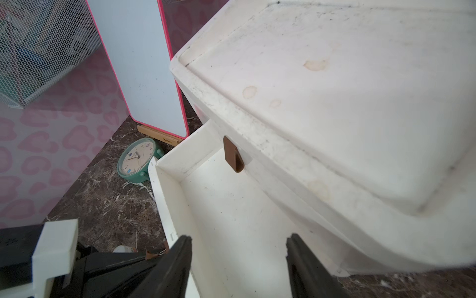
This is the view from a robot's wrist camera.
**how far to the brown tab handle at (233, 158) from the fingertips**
The gap is 8.1 cm.

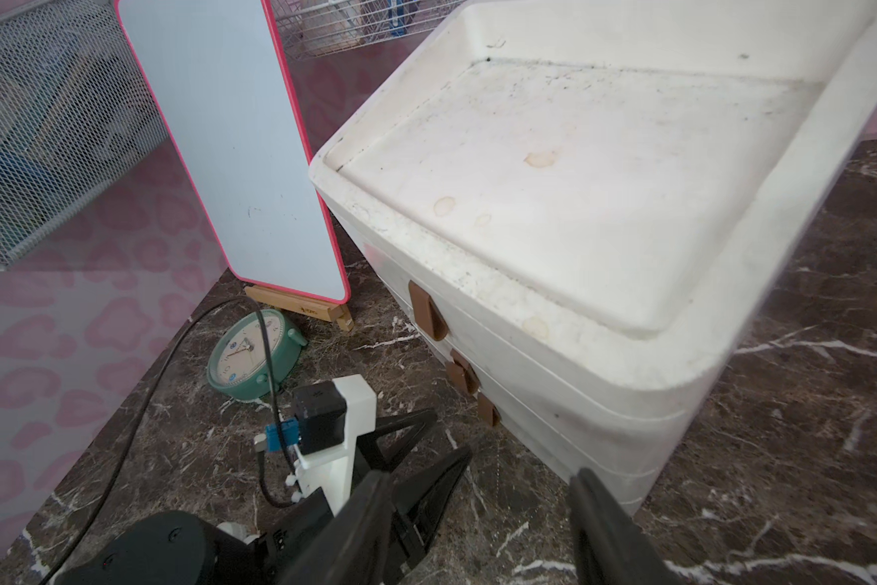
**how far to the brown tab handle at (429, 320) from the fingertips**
The gap is 11.3 cm.

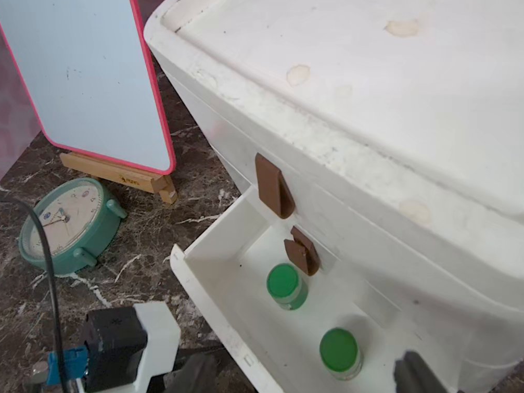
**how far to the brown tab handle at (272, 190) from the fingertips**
The gap is 10.9 cm.

